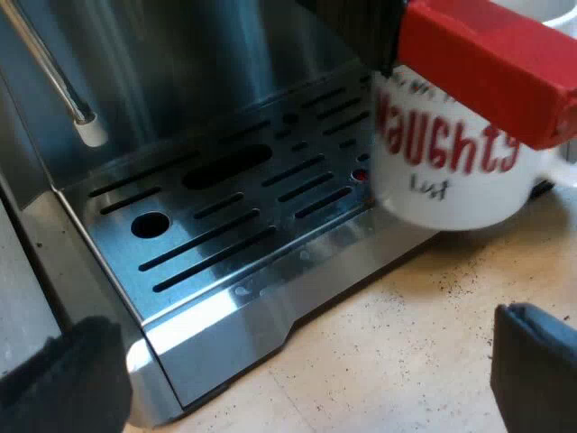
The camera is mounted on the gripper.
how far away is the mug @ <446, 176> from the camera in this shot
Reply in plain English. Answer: The mug @ <446, 176> is at a depth of 9.5 inches.
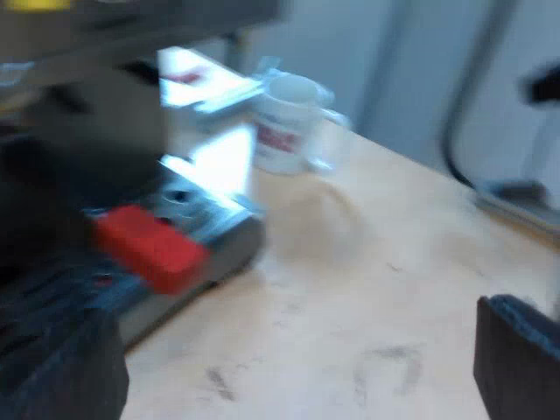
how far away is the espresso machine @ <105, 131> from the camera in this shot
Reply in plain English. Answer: The espresso machine @ <105, 131> is at a depth of 17.2 inches.
